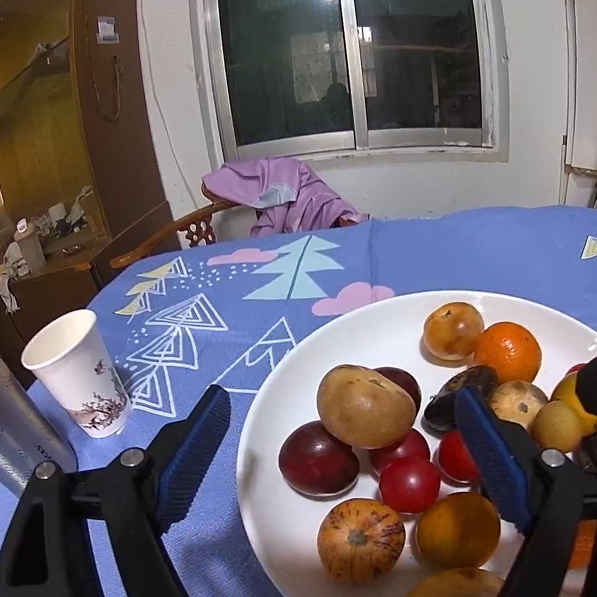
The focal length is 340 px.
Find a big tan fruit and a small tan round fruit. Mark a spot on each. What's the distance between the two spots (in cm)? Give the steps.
Big tan fruit: at (367, 405), depth ≈ 13.6 cm
Small tan round fruit: at (557, 426), depth ≈ 12.5 cm
Gap in the image plane ≈ 9.2 cm
Depth gap = 13.6 - 12.5 = 1.1 cm
Straight-line distance = √(gap in the image plane² + depth gap²) = √(9.2² + 1.1²) = 9.3 cm
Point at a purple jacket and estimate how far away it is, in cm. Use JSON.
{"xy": [282, 200], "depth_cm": 91.1}
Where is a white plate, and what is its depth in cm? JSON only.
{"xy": [293, 532], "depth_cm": 13.3}
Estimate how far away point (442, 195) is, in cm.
122.3
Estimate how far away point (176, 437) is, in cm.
8.0
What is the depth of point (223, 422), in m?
0.105
